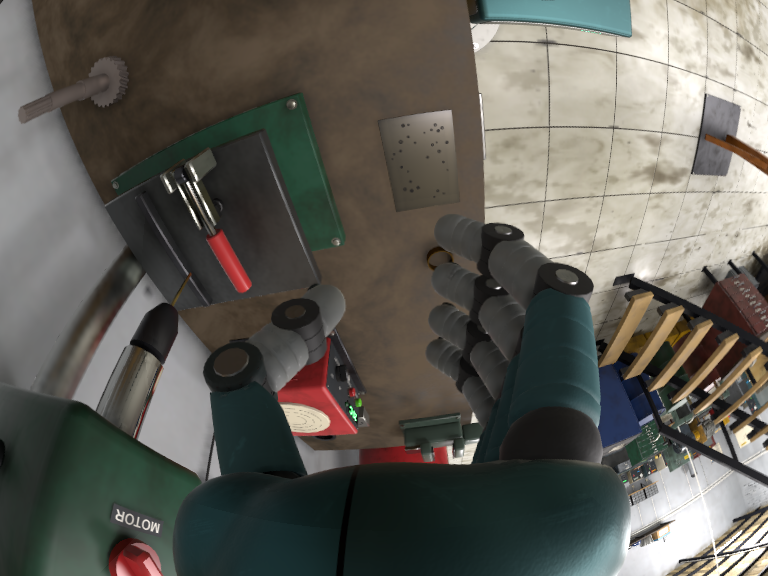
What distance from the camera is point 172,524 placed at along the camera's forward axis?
0.449 ft

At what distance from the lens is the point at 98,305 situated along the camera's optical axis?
0.291m

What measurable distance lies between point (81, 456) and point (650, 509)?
9.488 meters

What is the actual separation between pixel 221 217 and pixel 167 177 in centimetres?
9.4

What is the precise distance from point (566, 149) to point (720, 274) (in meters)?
2.671

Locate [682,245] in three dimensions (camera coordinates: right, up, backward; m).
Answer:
(2.309, 0.329, -1.577)

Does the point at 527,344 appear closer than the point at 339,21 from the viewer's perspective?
Yes

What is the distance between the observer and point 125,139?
0.369 meters

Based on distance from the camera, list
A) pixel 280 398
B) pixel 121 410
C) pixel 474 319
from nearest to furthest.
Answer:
1. pixel 474 319
2. pixel 121 410
3. pixel 280 398

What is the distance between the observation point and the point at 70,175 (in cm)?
35.2

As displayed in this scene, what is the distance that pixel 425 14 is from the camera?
0.971 feet

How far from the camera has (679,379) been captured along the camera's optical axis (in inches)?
69.11

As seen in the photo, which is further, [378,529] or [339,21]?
[339,21]

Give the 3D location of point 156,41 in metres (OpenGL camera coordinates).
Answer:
(-0.348, 0.377, -0.270)

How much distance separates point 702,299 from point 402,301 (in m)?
3.622

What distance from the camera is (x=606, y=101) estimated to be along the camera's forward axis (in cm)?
101.7

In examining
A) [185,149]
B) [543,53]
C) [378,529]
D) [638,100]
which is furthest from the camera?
[638,100]

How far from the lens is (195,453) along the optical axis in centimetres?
61.3

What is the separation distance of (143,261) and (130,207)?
96mm

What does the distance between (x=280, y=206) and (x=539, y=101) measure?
4.296ft

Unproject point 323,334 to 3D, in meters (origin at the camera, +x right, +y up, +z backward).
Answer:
(-0.025, -0.019, -0.126)

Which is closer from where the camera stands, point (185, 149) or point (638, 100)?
point (185, 149)

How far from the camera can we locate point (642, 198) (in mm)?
1355
